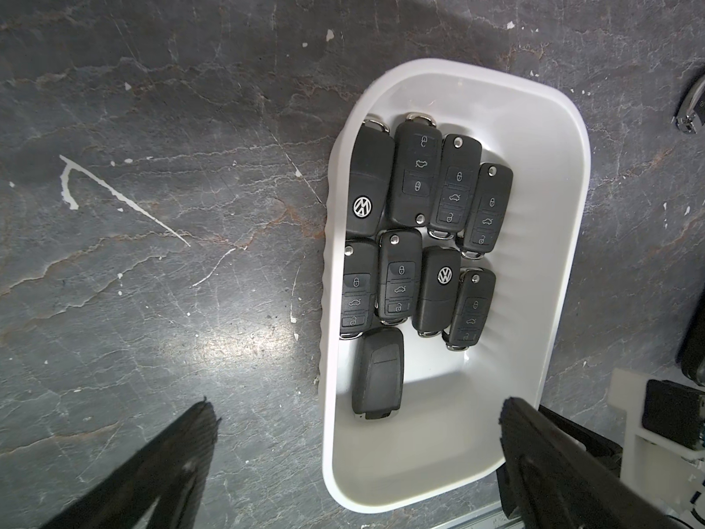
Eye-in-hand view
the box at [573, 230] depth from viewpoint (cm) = 18.6
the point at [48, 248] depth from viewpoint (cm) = 15.7
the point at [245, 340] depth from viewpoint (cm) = 20.3
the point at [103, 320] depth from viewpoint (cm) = 17.4
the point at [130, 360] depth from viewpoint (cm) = 18.4
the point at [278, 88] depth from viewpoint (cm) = 17.1
